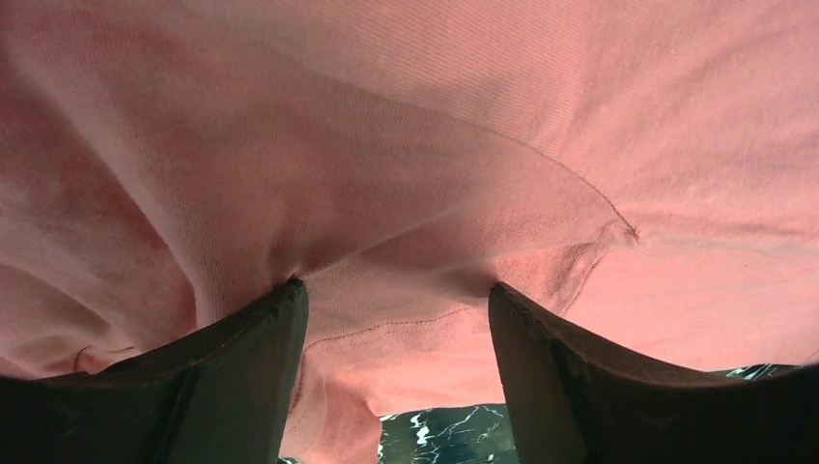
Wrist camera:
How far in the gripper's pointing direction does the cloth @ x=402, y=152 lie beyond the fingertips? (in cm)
1.2 cm
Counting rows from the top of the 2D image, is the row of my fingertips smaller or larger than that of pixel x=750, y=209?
larger
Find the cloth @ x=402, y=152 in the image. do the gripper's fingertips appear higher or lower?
lower
